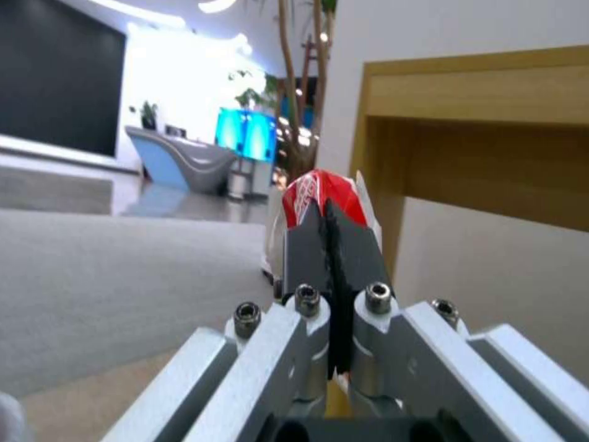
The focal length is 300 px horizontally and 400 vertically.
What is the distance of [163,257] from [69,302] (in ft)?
2.712

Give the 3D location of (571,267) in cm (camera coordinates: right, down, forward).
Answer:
(94.3, 11.9, 101.5)

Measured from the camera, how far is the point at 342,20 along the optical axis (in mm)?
1557

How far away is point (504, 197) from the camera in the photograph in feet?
2.886

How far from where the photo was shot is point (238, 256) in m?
2.621

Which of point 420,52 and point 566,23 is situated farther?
point 420,52

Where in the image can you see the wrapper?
[322,186]

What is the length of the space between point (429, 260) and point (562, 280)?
0.435m

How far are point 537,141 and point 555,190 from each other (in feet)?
0.357

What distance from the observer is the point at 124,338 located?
3.895 ft

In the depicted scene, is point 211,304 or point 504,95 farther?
point 211,304

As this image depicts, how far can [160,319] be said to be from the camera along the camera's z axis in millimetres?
1390

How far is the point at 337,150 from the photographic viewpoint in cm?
156.0

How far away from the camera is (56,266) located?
1.607 meters

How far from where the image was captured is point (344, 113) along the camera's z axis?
1543 mm

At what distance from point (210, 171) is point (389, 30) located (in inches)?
215.30

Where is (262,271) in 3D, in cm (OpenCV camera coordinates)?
(-25.5, 29.5, 237.0)

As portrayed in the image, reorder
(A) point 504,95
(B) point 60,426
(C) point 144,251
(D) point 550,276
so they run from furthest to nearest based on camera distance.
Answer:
(C) point 144,251, (D) point 550,276, (B) point 60,426, (A) point 504,95
